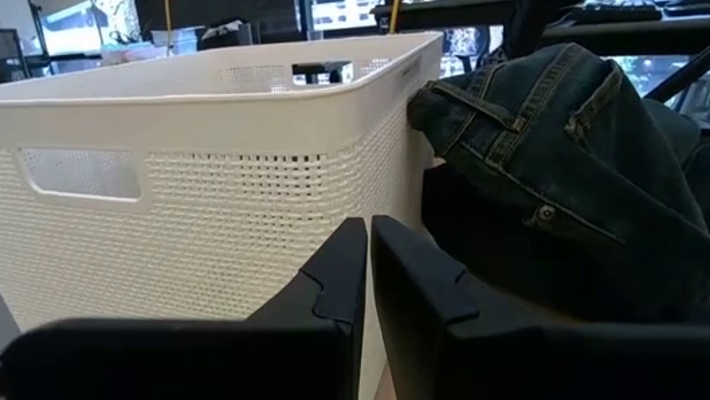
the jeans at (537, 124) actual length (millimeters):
216
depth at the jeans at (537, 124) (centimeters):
26.9
